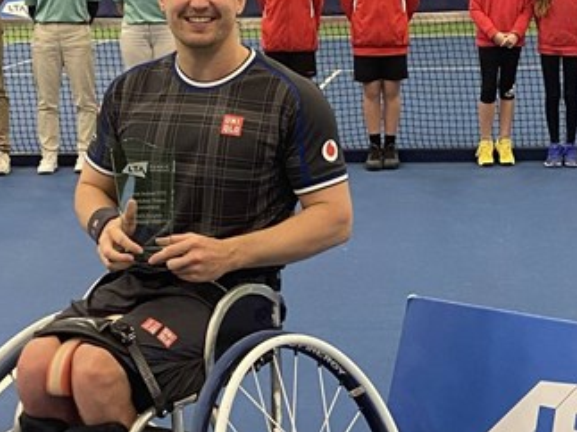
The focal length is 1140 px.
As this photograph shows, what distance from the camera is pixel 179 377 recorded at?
7.37 feet

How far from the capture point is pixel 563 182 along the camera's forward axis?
6.66m

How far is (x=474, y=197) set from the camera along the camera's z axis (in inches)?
251

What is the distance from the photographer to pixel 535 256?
5169mm

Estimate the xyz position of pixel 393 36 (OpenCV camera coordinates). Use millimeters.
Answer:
(662, -1125, 7136)

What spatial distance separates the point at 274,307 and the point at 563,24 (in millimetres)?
4943

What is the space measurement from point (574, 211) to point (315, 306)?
2.00 m

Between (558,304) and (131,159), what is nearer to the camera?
(131,159)

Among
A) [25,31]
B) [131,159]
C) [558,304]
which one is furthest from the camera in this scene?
[25,31]

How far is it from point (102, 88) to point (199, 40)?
328 inches

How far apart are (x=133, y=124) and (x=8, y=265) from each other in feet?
9.95

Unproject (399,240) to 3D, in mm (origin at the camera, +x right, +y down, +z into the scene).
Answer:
(544, 118, 5558)

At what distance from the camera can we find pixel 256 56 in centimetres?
258

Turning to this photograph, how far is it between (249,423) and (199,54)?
4.60 feet

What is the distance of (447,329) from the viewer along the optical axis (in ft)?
8.91

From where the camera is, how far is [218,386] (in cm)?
209

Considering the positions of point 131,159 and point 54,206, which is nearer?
point 131,159

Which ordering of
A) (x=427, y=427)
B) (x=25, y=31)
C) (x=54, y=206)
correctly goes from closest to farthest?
(x=427, y=427)
(x=54, y=206)
(x=25, y=31)

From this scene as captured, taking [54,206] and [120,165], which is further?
[54,206]

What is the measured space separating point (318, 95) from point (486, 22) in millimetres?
4787

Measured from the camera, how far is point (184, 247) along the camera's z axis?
2266mm

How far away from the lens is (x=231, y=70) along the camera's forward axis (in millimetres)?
2519

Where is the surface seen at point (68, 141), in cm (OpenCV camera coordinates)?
(-160, -54, 856)
